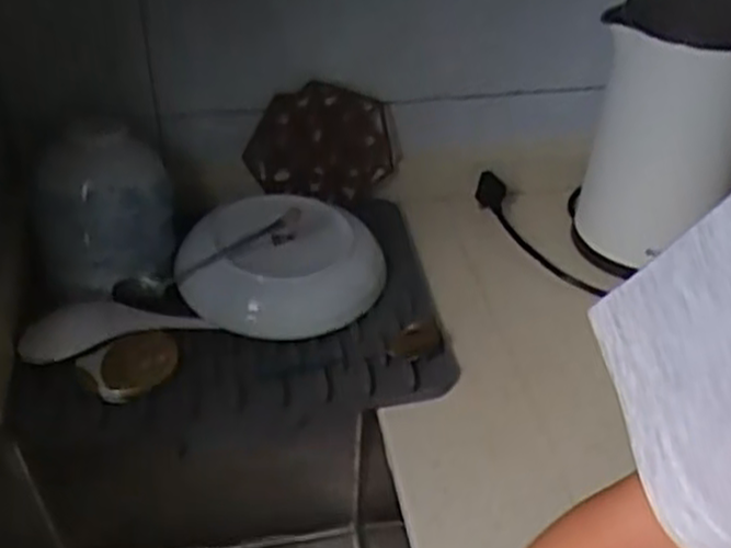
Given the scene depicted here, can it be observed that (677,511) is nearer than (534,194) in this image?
Yes

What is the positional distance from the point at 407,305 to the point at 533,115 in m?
0.238

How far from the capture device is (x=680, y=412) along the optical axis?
1.092 ft

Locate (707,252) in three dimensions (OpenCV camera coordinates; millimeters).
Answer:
(128, -8, 323)

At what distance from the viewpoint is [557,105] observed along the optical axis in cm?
85.0

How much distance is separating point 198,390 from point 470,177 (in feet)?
1.154

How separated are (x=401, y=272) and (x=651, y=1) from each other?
31.6cm

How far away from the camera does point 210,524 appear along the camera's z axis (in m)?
0.860

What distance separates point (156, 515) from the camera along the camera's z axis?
2.783 ft

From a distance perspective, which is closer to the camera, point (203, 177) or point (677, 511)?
point (677, 511)

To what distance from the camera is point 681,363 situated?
33.6 cm

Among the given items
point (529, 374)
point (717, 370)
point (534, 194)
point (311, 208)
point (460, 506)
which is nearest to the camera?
point (717, 370)

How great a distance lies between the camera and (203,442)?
66.1 centimetres

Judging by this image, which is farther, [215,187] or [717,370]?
[215,187]

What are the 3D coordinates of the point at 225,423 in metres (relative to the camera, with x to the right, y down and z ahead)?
(-0.107, 0.114, 0.653)

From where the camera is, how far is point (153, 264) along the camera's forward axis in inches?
29.87

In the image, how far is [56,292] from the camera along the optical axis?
0.732 m

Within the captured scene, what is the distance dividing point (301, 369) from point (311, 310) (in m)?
0.051

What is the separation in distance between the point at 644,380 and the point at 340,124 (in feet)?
1.668

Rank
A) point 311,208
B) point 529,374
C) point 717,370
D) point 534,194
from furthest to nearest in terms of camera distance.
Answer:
point 534,194 → point 311,208 → point 529,374 → point 717,370

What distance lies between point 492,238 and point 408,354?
0.200 metres

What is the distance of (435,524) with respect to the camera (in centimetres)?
60.4

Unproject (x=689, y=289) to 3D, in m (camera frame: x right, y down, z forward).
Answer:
(0.126, 0.006, 0.334)
